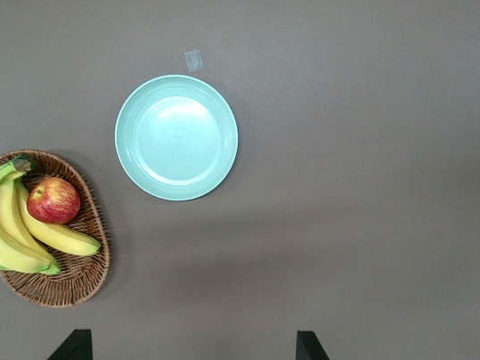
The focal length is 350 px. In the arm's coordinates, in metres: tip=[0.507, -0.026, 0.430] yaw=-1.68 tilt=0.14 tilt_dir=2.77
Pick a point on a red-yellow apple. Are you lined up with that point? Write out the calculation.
Red-yellow apple: pixel (52, 202)
Spot straight below the gripper: (220, 186)
Gap right in the image ≈ -0.253 m
Gap up in the image ≈ -0.010 m
Image right, in the arm's axes = (cos(yaw), sin(yaw)) = (cos(-1.68), sin(-1.68)) = (-0.109, -0.994)
Image up, in the arm's axes = (-sin(yaw), cos(yaw)) = (0.994, -0.109)
Move = gap right × image right + gap up × image up = -0.253 × (-0.109, -0.994) + (-0.010) × (0.994, -0.109) = (0.018, 0.253) m
New position = tip + move = (0.507, -0.026) + (0.018, 0.253) = (0.525, 0.227) m
Distance to move = √(0.018² + 0.253²) = 0.254 m
Lined up (within 0.02 m)? 0.254 ≥ 0.02, so no
